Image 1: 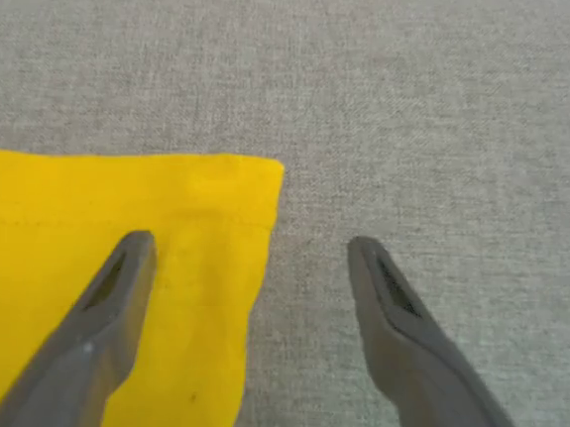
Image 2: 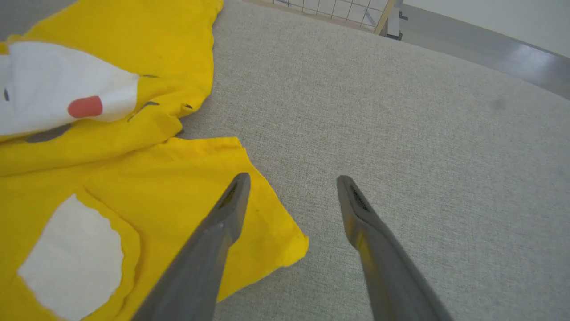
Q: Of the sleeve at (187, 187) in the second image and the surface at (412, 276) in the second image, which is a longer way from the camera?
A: the sleeve at (187, 187) in the second image
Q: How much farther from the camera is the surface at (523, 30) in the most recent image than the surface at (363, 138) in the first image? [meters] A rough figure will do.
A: 0.55 meters
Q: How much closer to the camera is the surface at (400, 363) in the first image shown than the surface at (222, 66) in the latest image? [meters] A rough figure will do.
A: 0.11 meters
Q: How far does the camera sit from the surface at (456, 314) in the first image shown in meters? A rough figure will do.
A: about 0.14 meters
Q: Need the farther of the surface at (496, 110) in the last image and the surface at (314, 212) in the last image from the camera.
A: the surface at (496, 110) in the last image
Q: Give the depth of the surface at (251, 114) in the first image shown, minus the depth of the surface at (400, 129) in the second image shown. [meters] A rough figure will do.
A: -0.03 meters
